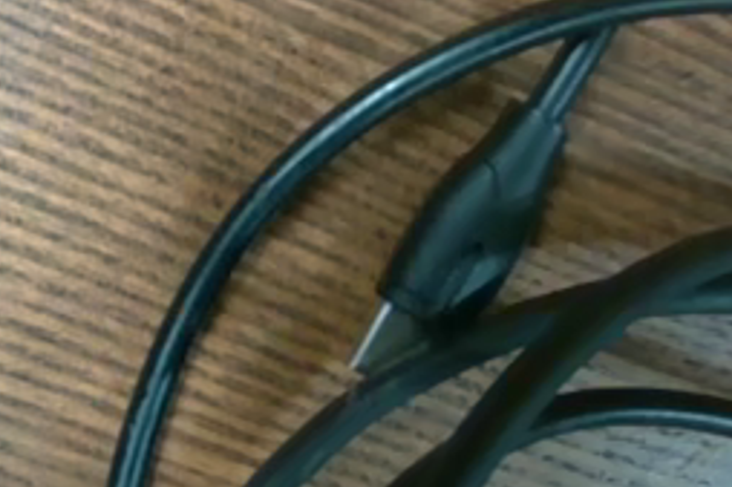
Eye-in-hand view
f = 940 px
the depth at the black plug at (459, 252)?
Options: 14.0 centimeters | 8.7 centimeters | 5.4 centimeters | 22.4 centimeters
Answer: 8.7 centimeters
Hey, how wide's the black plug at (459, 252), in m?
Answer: 0.010 meters.
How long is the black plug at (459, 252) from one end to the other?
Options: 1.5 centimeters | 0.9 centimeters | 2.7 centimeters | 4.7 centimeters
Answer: 2.7 centimeters
